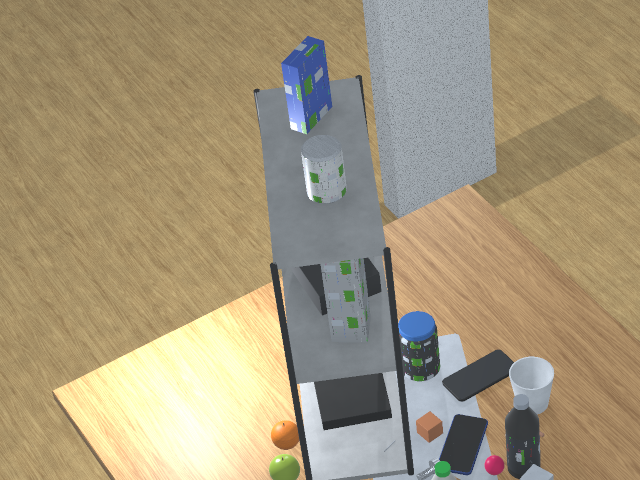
The distance between the lens and the bottle at [522, 437] is 3.60 m.
The depth of the can at [324, 169] is 3.35 m.
Measured from the camera, the closer of point [256, 164] and point [344, 457] is point [344, 457].
Between point [259, 286] and the phone at [463, 443], the one closer to the camera is the phone at [463, 443].
